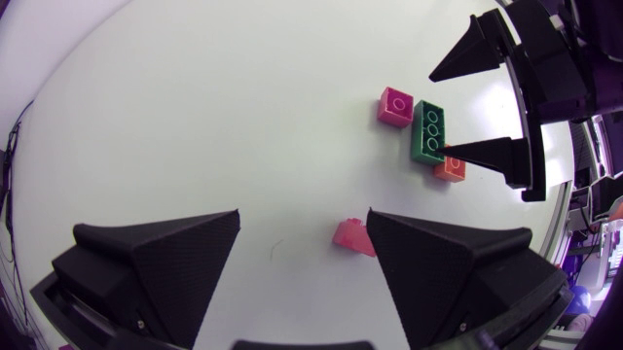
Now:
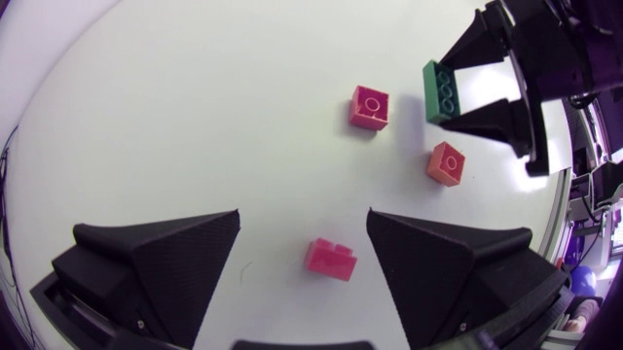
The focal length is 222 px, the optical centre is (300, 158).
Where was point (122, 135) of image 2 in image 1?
[155, 113]
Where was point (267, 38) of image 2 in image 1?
[303, 37]
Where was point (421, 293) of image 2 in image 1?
on the gripper
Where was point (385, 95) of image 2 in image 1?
[410, 97]
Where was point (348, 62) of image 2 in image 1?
[376, 67]
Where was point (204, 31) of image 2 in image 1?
[243, 24]
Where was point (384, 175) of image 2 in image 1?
[403, 168]
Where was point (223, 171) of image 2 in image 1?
[261, 153]
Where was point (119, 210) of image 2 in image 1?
[147, 186]
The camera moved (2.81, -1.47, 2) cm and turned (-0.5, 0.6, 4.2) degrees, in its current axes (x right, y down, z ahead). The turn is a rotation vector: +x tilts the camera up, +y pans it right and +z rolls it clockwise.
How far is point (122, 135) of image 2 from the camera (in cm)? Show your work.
Match in image 1: (155, 113)
Lens distortion: too large to triangulate
Depth by eye ≈ 18.4 cm
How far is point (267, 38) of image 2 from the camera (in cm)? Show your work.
Match in image 1: (303, 37)
Lens distortion: too large to triangulate
Depth by eye ≈ 22.3 cm
